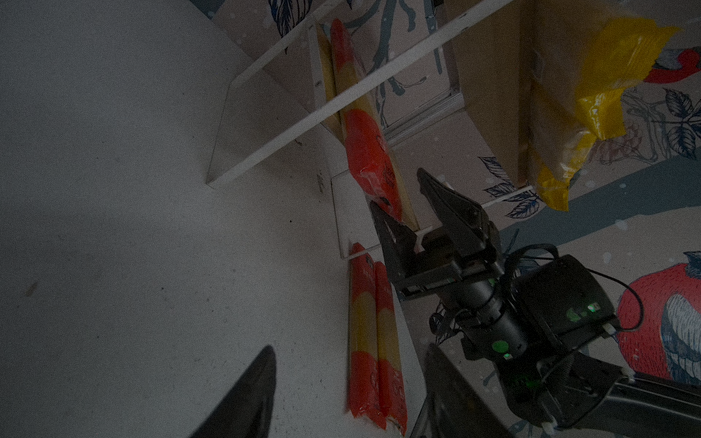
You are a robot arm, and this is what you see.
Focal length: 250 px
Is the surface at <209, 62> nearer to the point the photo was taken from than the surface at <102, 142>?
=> no
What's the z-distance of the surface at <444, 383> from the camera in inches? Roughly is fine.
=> 3in
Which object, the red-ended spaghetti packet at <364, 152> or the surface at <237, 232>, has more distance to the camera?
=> the surface at <237, 232>
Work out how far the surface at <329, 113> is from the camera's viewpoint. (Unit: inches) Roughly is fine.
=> 9in
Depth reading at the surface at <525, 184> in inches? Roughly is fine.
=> 15in
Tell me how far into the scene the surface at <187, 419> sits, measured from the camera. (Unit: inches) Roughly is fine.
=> 7in
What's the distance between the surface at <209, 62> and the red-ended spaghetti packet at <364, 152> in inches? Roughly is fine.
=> 12in
